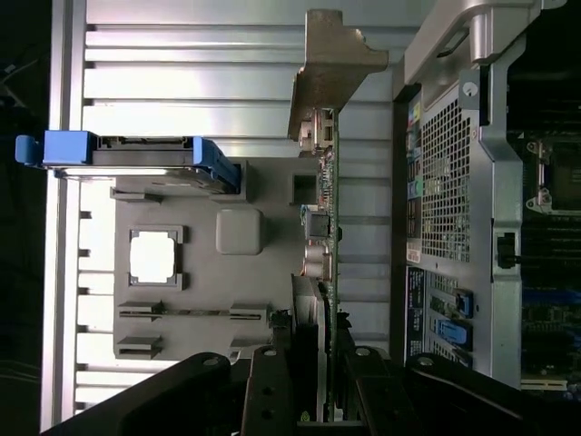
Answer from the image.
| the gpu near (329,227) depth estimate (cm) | 14.4 |
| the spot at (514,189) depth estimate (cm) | 19.7 |
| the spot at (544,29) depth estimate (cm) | 25.6 |
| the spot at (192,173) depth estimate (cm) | 22.7 |
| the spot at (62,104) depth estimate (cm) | 37.7 |
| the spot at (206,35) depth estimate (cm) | 37.6 |
